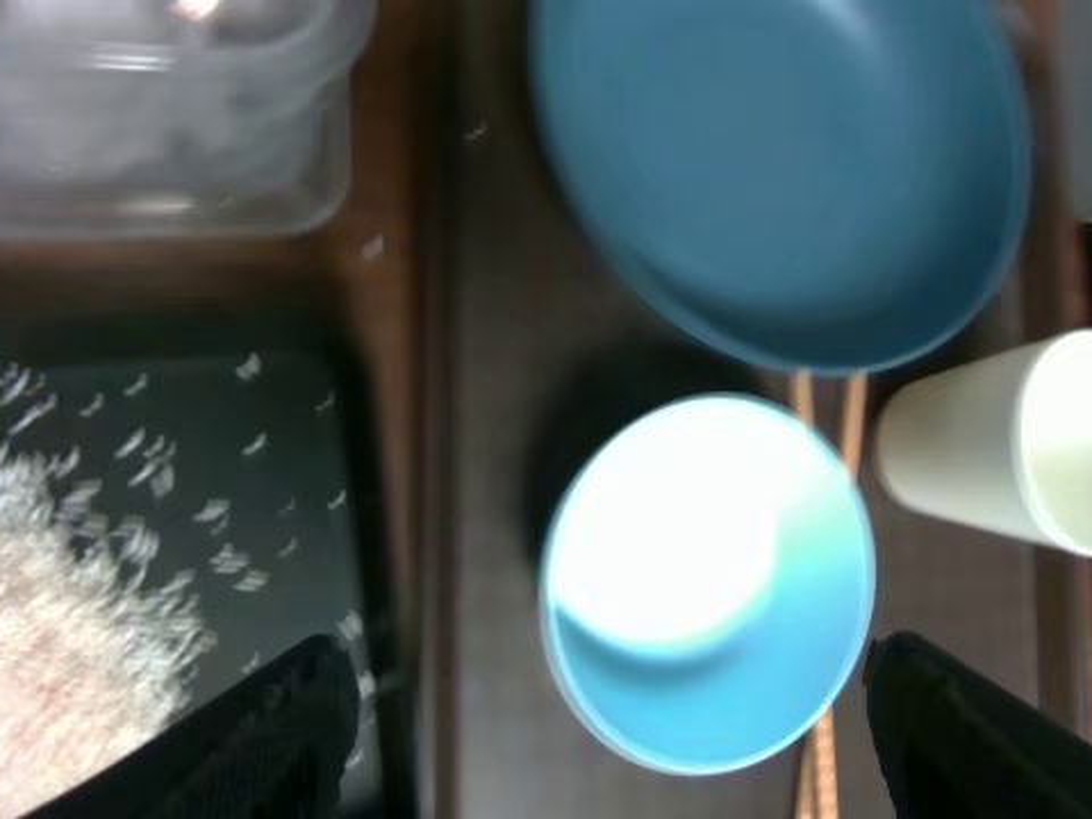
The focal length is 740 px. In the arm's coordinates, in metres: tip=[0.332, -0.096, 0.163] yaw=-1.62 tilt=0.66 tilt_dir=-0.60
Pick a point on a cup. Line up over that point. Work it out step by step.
Cup: at (1022, 476)
Where the gripper would land: (418, 551)
Error right in the image ≈ 0.180 m
Error up in the image ≈ 0.027 m
Image right, in the arm's axes = (cos(yaw), sin(yaw)) = (cos(-1.62), sin(-1.62)) = (-0.049, -0.999)
Image up, in the arm's axes = (-sin(yaw), cos(yaw)) = (0.999, -0.049)
Move = error right * image right + error up * image up = 0.180 * (-0.049, -0.999) + 0.027 * (0.999, -0.049) = (0.018, -0.181) m
New position = tip + move = (0.332, -0.096) + (0.018, -0.181) = (0.350, -0.277) m
Length of the move = sqrt(0.018^2 + (-0.181)^2) = 0.182 m
Lined up before the move (within 0.02 m)? 0.182 >= 0.02, so no
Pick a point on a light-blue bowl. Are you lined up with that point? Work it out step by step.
Light-blue bowl: at (699, 704)
Where the gripper would land: (418, 551)
Error right in the image ≈ 0.096 m
Error up in the image ≈ -0.053 m
Image right, in the arm's axes = (cos(yaw), sin(yaw)) = (cos(-1.62), sin(-1.62)) = (-0.049, -0.999)
Image up, in the arm's axes = (-sin(yaw), cos(yaw)) = (0.999, -0.049)
Move = error right * image right + error up * image up = 0.096 * (-0.049, -0.999) + (-0.053) * (0.999, -0.049) = (-0.058, -0.093) m
New position = tip + move = (0.332, -0.096) + (-0.058, -0.093) = (0.274, -0.189) m
Length of the move = sqrt((-0.058)^2 + (-0.093)^2) = 0.110 m
Lined up (within 0.02 m)? 0.110 >= 0.02, so no
